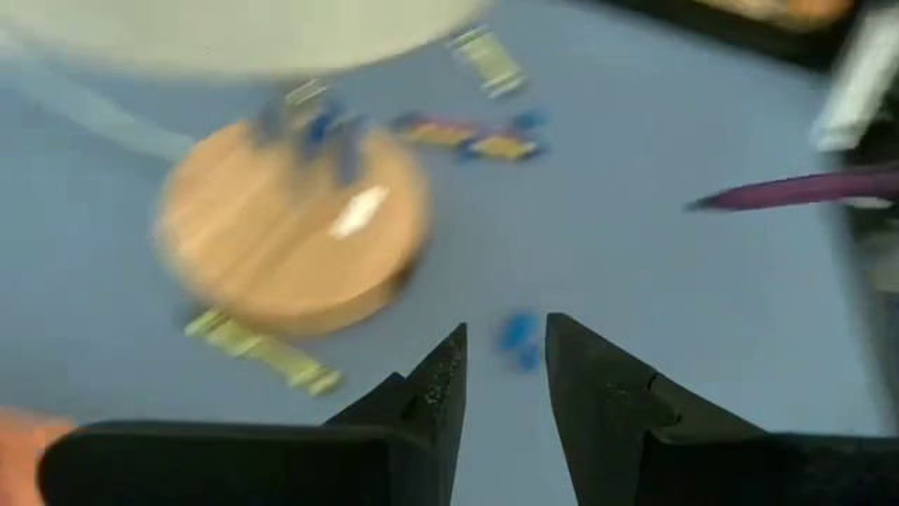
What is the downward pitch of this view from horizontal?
57°
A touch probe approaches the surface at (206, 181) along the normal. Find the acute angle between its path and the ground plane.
88°
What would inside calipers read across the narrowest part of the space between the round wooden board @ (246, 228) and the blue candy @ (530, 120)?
4 in
